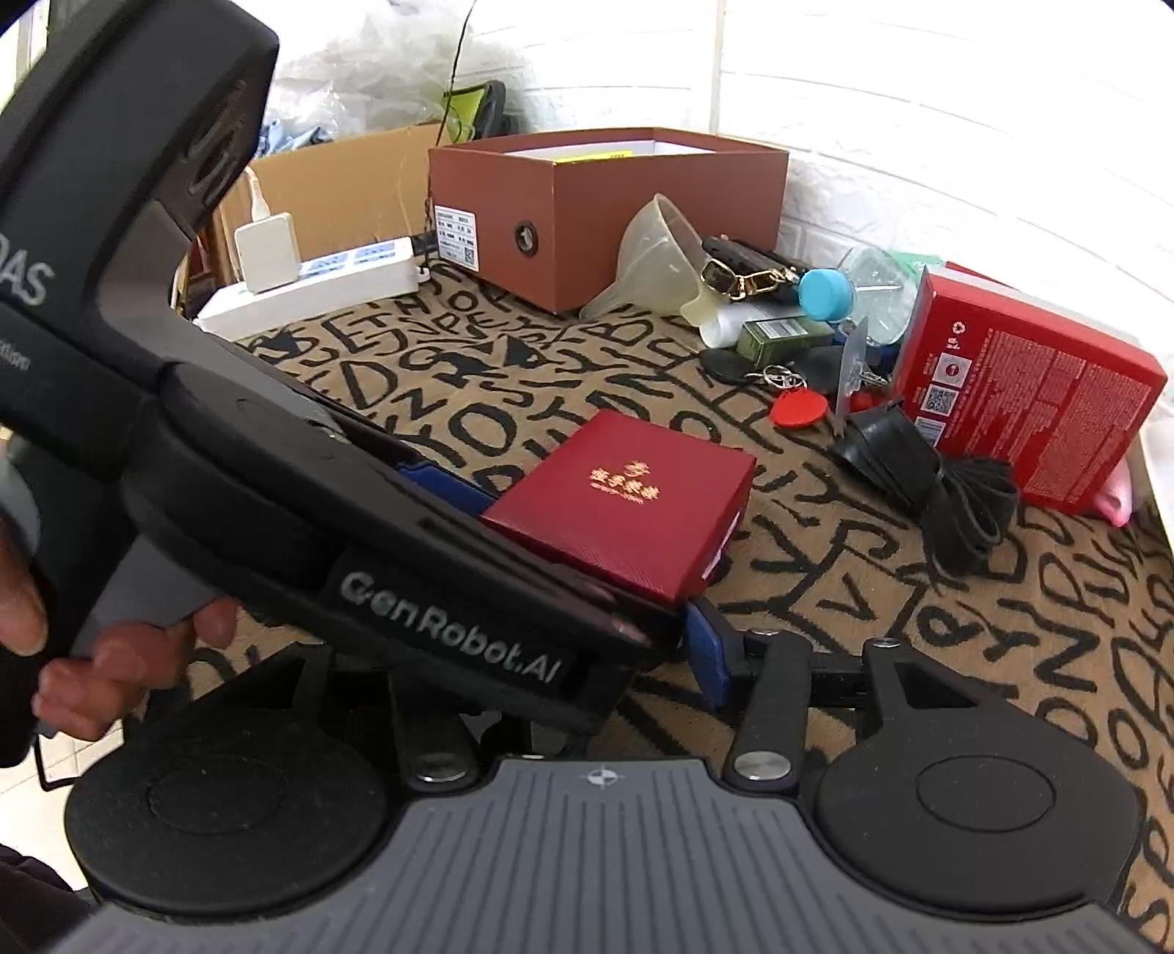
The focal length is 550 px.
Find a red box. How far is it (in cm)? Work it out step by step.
Pixel: (642, 505)
Endpoints: (542, 462), (729, 539)
Apparent size = √((729 - 542)² + (539 - 462)²) = 202 px
Real size ≈ 6.8 cm
Depth = focal length × real size / apparent size = 550 × 6.8 / 202 = 18.5 cm
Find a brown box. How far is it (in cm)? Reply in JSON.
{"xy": [536, 213], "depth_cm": 32.6}
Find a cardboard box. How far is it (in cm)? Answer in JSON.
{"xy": [348, 194], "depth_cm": 55.2}
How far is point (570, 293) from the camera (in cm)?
36.0
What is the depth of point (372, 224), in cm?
57.9
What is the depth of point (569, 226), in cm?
32.6
